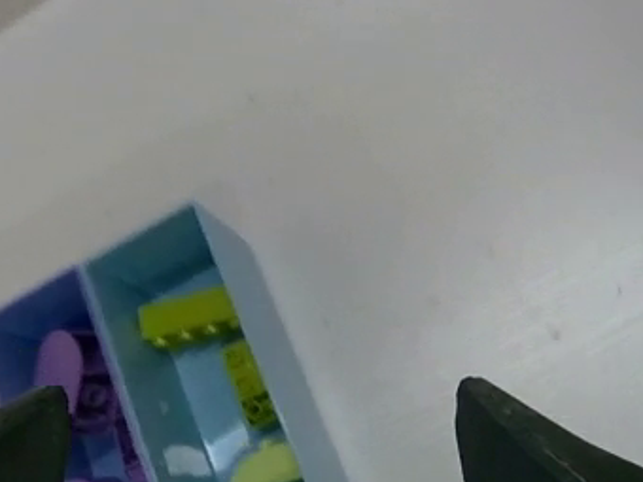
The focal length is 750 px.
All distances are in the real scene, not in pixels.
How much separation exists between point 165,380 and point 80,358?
0.052 meters

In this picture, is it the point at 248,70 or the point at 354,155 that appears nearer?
the point at 354,155

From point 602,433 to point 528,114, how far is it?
18.0 cm

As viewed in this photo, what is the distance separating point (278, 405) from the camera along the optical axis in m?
0.358

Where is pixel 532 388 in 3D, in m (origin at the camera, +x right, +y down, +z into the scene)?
(0.109, 0.077, 0.389)

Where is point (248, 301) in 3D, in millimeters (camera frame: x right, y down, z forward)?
(-39, 33, 399)

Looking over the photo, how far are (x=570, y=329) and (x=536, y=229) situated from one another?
0.058 metres

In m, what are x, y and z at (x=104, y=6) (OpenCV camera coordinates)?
(-0.157, -0.169, 0.547)

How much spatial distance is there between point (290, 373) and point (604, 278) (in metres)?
0.173

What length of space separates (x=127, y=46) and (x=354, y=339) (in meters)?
0.269

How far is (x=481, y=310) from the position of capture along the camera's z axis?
408mm

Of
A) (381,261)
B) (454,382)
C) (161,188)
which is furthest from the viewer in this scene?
(161,188)

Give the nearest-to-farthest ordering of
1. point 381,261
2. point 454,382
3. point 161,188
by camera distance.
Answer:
1. point 454,382
2. point 381,261
3. point 161,188

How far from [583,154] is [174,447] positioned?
0.273 meters

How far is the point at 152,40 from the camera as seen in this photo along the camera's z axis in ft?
1.726

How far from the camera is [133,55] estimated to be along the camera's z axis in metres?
0.527

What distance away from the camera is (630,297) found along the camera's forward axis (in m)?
0.390

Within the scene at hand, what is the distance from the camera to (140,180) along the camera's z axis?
19.49 inches

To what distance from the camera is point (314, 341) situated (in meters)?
0.429

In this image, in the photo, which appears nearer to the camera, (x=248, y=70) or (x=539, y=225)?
(x=539, y=225)

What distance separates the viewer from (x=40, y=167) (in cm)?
52.2

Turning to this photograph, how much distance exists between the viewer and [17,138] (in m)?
0.535
